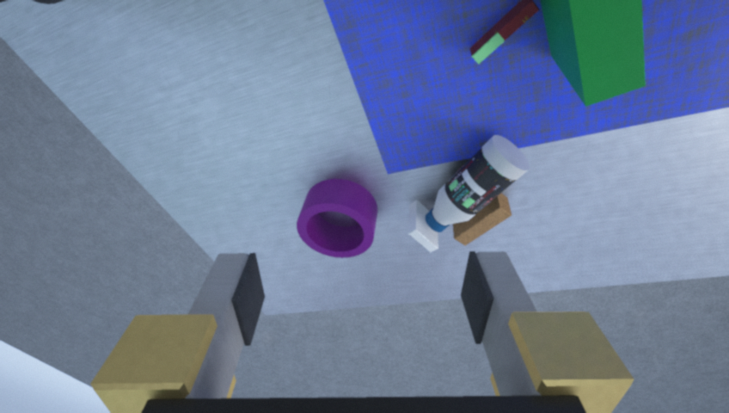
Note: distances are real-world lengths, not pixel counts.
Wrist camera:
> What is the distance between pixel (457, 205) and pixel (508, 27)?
About 182 millimetres
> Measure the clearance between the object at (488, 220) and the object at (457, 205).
About 12 millimetres
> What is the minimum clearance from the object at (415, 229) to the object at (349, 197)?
About 44 millimetres
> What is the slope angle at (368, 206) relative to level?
About 90°
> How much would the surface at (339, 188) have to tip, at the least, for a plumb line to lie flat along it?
About 0°
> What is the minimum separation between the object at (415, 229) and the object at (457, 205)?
About 3 millimetres
